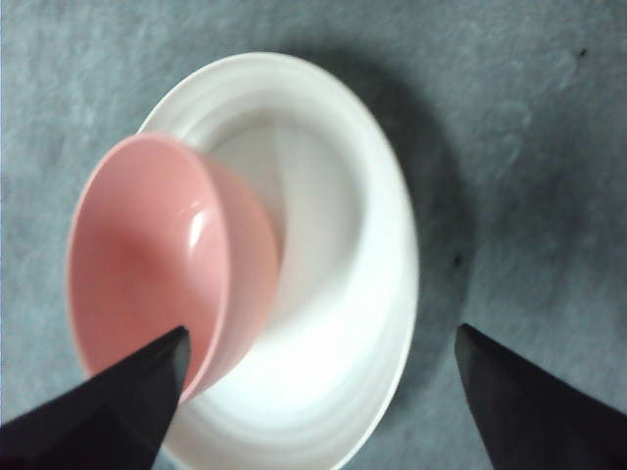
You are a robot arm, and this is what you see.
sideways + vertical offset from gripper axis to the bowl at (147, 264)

Left 10 cm, down 4 cm.

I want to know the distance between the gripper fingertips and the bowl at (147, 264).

17 cm.

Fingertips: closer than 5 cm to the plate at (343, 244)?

No.

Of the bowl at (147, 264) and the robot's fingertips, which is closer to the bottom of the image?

The robot's fingertips.

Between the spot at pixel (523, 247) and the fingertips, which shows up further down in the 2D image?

The fingertips.

